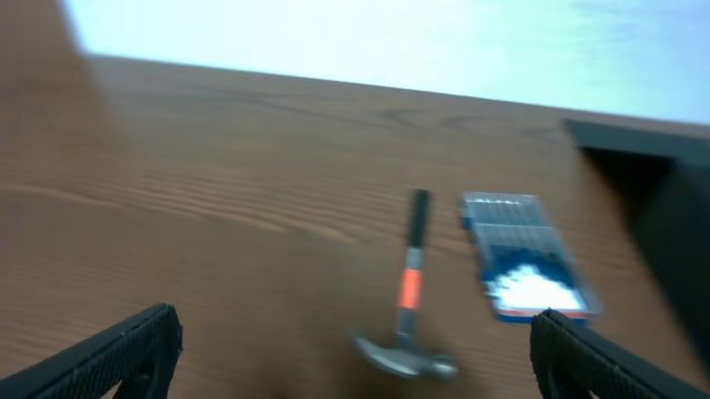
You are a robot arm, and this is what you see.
The separation between the fingertips and the hammer measures 13.8 centimeters.
